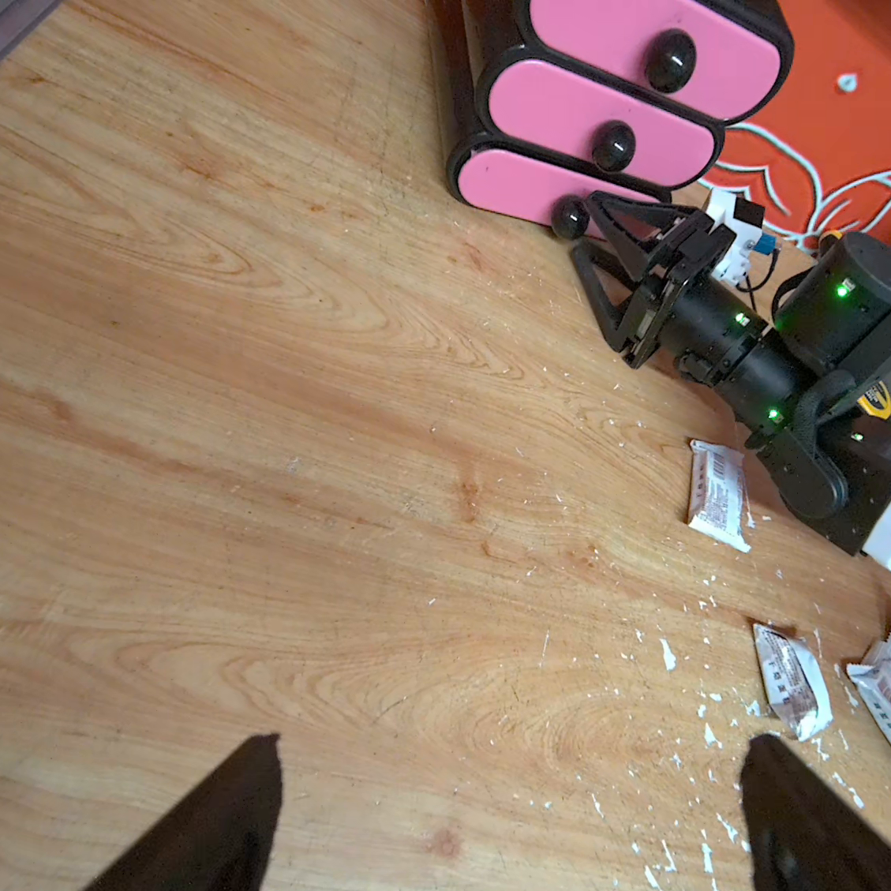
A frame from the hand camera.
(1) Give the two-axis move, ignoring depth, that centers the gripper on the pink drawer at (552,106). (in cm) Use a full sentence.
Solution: The sideways and vertical offset from the gripper's axis to the pink drawer at (552,106) is 3.2 cm right and 12.5 cm up.
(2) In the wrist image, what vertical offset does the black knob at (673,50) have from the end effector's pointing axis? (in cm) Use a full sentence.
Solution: From the hand camera's perspective, the black knob at (673,50) is offset from the gripper centerline by 15.0 cm up.
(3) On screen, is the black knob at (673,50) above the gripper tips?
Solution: Yes.
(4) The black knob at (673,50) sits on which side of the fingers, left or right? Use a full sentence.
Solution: Relative to the end effector, the black knob at (673,50) falls on the right.
